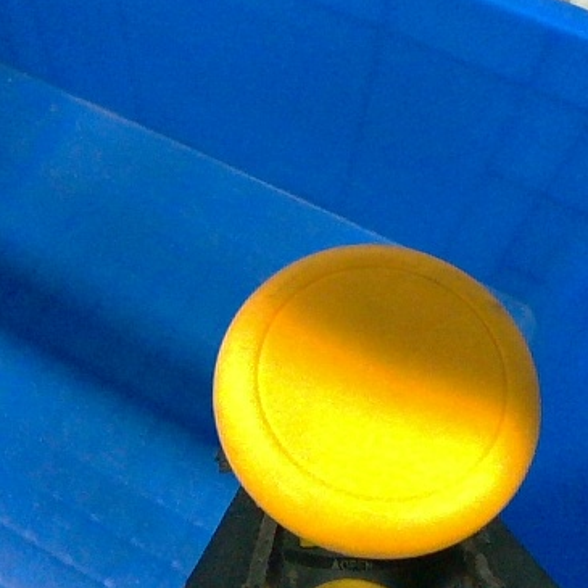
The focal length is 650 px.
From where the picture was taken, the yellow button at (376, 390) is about 3in away.
